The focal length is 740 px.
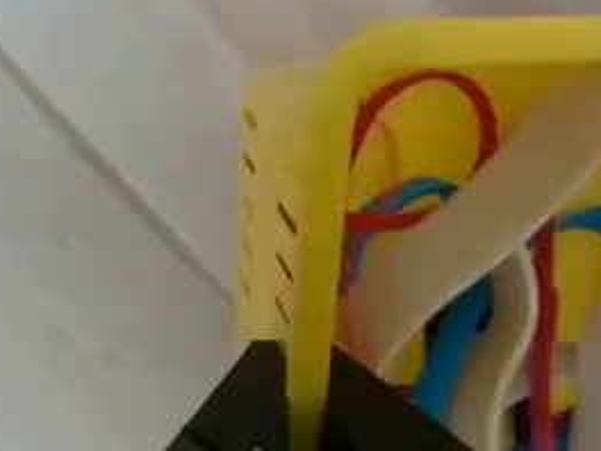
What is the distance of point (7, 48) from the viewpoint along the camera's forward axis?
0.174m

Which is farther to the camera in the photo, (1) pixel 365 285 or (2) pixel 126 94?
(2) pixel 126 94

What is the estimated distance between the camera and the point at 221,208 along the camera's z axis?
192 mm

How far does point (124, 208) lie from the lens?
189 mm

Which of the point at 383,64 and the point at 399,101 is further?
the point at 399,101

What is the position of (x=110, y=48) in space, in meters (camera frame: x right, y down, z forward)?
(-0.046, -0.043, 0.177)

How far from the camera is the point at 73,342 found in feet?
0.647

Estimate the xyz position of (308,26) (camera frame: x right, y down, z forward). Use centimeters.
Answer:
(0.1, -4.8, 18.3)

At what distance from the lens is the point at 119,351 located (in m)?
0.200

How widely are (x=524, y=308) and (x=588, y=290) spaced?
29 millimetres

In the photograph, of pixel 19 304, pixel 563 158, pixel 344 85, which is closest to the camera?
pixel 344 85

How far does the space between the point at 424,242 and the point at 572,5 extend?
3.15 inches

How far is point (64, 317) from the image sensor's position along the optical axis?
0.195 m

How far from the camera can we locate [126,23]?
0.176 m

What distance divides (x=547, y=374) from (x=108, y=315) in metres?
0.111

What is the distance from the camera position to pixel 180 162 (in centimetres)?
18.7

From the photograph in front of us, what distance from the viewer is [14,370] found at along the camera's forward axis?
0.197m

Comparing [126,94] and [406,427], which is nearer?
[406,427]

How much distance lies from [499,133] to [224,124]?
0.066 meters

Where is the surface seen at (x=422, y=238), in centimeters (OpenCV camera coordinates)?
(2.4, 0.3, 15.4)

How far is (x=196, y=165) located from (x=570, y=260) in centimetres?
9.3

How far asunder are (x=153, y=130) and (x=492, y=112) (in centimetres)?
8.0

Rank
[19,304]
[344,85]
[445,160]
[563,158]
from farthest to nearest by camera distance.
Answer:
[19,304] → [445,160] → [563,158] → [344,85]
